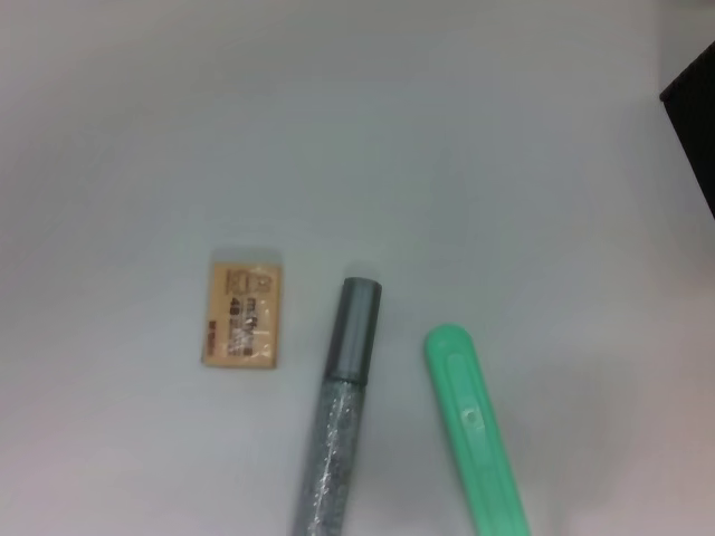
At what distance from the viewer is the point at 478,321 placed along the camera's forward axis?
0.740ft

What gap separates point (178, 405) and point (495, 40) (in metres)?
0.171

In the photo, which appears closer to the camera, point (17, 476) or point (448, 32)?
point (17, 476)

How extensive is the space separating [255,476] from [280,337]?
4.3 cm

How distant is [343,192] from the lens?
23.2 centimetres

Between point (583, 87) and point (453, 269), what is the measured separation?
0.087m

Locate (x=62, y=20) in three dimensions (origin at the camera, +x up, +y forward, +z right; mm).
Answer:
(87, 239, -106)

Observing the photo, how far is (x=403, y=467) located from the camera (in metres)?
0.212

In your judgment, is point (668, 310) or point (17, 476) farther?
point (668, 310)

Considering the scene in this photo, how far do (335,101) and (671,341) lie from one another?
0.142m

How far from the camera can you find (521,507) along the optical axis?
206 millimetres

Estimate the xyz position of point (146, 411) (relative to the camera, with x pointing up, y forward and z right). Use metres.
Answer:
(-0.044, 0.209, -0.067)

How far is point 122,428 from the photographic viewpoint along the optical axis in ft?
0.680

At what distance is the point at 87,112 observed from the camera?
0.231 m

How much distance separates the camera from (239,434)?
0.688 feet

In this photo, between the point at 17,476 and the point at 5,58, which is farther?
the point at 5,58

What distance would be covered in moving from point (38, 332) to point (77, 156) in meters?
0.059

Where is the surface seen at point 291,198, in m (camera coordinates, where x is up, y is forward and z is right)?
(0.024, 0.230, -0.025)

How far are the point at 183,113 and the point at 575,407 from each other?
164mm

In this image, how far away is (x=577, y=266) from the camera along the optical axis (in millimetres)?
233

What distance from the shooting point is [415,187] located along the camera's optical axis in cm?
23.5
